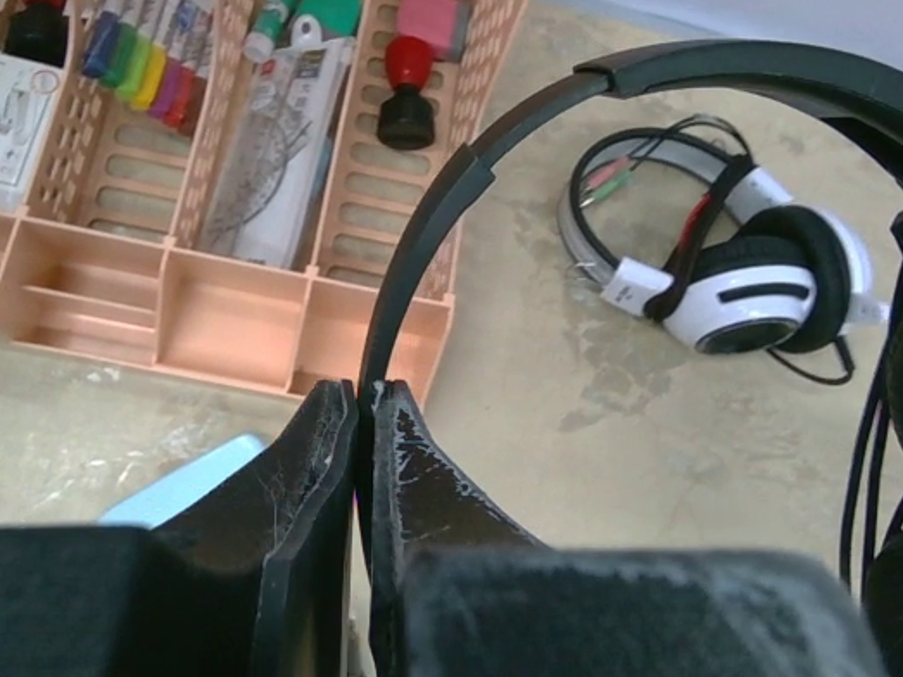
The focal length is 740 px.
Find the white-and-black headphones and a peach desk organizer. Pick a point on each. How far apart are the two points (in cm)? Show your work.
White-and-black headphones: at (765, 291), depth ≈ 46.5 cm
Peach desk organizer: at (190, 315), depth ≈ 46.2 cm
Offset in the image plane ≈ 36.1 cm
Depth offset = 46.5 − 46.2 = 0.3 cm
Total distance = √(offset in the image plane² + depth offset²) = √(36.1² + 0.3²) = 36.1 cm
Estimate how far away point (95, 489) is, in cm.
45.0
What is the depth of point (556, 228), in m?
0.552
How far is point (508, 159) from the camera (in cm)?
56.0
